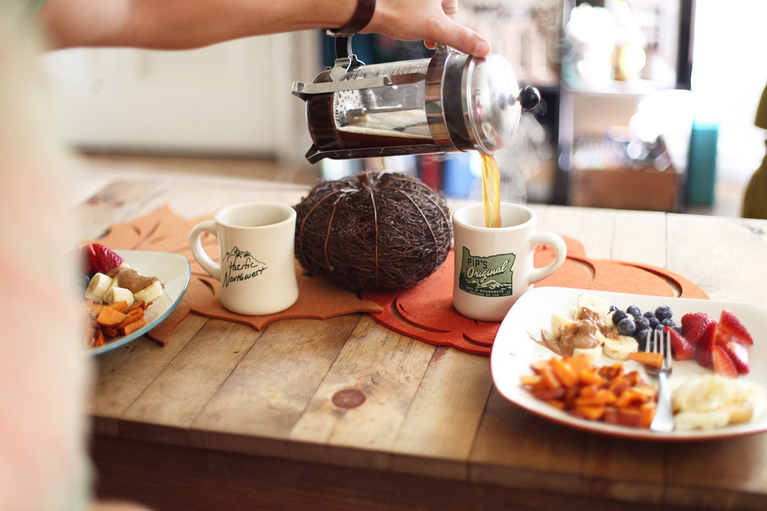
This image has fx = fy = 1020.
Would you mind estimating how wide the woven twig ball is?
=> Close to 14.6 cm.
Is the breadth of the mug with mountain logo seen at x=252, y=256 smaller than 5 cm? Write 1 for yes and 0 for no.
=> 0
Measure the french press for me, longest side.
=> Probably 20.6 cm.
